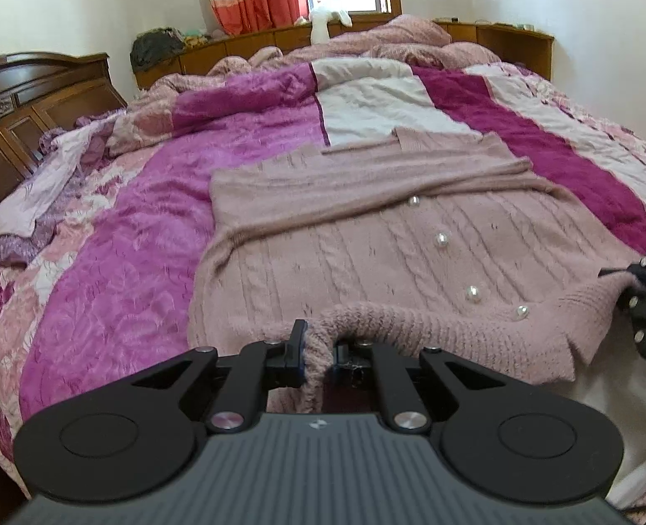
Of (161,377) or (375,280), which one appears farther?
(375,280)

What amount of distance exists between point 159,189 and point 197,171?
0.244 ft

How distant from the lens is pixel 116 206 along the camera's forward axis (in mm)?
456

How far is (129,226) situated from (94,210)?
0.490 ft

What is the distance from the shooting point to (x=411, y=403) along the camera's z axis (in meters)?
0.07

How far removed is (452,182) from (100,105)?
1.86m

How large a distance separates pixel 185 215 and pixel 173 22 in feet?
9.06

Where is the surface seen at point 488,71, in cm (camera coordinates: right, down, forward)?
(53.1, -60.6, 75.2)

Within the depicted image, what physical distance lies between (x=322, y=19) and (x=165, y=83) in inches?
62.56

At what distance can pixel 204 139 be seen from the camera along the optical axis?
0.65m

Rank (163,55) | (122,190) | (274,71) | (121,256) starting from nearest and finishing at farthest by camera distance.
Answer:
(121,256)
(122,190)
(274,71)
(163,55)

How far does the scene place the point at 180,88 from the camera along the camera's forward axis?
0.88 metres

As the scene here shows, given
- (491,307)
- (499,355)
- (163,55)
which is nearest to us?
(499,355)

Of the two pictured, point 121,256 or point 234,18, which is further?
point 234,18

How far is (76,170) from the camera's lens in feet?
1.95

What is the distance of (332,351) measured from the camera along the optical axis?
115 millimetres

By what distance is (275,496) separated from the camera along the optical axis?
0.04 m

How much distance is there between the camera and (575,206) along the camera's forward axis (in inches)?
11.30

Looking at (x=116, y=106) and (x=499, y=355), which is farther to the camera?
(x=116, y=106)

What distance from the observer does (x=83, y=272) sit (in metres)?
0.32

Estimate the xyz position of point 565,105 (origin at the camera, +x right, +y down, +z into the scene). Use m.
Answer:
(0.772, -0.491, 0.664)

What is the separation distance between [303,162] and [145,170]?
39.1cm

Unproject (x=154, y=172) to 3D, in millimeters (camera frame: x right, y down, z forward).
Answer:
(-357, -190, 570)
